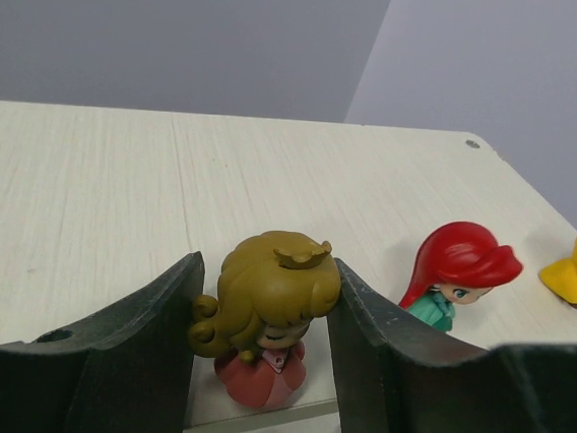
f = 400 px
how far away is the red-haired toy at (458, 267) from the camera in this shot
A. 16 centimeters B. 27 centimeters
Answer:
A. 16 centimeters
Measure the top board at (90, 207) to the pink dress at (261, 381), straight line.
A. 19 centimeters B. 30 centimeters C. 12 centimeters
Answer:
C. 12 centimeters
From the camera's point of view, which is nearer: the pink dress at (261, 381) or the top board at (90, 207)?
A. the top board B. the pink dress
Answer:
B. the pink dress
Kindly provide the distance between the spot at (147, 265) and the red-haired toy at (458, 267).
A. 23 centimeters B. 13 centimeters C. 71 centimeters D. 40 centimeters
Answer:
B. 13 centimeters
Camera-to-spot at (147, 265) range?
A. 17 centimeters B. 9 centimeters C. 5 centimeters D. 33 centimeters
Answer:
A. 17 centimeters
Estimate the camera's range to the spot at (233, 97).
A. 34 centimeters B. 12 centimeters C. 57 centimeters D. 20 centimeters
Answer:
C. 57 centimeters
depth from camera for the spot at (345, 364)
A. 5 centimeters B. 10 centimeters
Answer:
B. 10 centimeters
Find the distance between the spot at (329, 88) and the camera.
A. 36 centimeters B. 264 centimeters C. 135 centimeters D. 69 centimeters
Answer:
D. 69 centimeters
